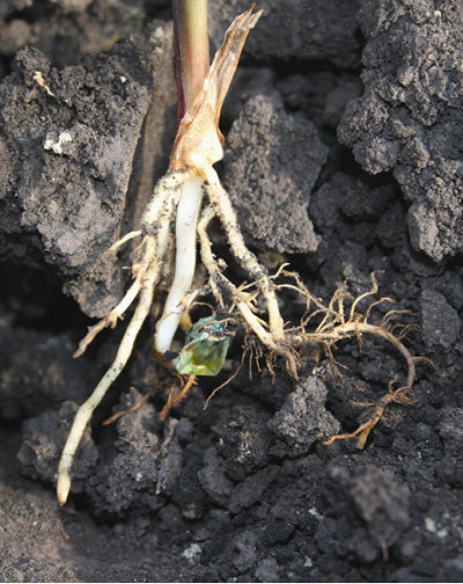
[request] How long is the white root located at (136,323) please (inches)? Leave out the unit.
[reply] 2.3
